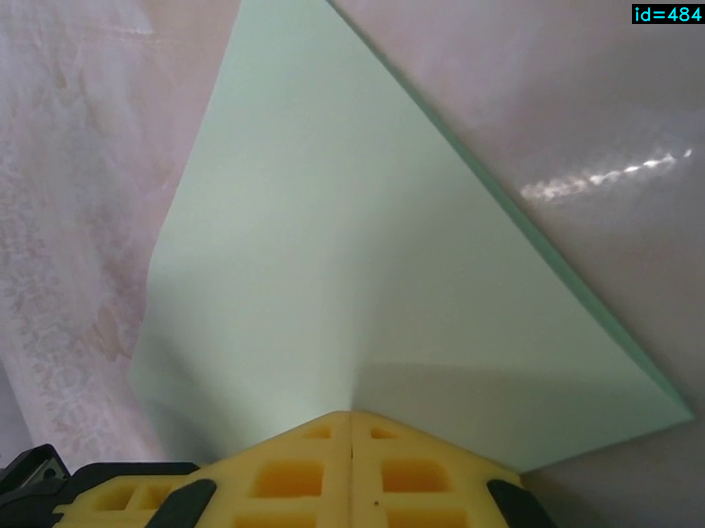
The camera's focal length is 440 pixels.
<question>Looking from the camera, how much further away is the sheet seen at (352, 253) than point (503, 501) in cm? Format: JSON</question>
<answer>{"result_cm": 2.2}</answer>
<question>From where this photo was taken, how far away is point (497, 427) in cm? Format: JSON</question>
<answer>{"result_cm": 6.9}</answer>
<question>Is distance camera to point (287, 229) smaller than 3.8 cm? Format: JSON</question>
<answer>{"result": false}</answer>
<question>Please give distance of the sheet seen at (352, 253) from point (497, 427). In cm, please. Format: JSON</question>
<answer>{"result_cm": 3.8}</answer>
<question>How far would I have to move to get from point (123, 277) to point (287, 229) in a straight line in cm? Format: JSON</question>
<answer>{"result_cm": 10.4}</answer>
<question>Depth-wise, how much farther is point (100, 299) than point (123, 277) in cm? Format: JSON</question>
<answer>{"result_cm": 2.6}</answer>
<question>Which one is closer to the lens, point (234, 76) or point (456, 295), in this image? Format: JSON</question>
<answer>{"result": "point (456, 295)"}</answer>
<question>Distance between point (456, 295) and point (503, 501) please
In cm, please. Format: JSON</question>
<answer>{"result_cm": 2.9}</answer>
